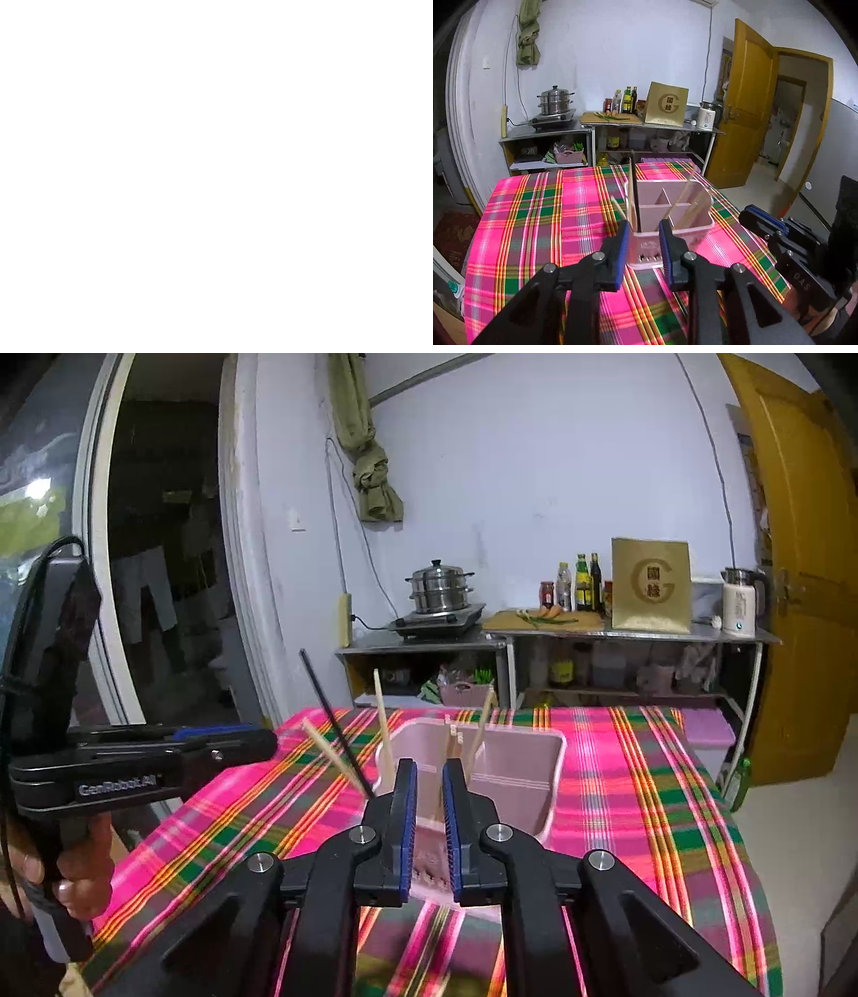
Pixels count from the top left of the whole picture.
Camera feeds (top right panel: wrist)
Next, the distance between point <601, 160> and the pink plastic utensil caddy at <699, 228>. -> about 53.4 in
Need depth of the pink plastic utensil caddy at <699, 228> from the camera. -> about 9.6 in
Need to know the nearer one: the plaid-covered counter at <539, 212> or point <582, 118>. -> the plaid-covered counter at <539, 212>
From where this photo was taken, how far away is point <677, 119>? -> about 45.3 in
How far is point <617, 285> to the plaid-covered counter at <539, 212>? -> about 15.3 in
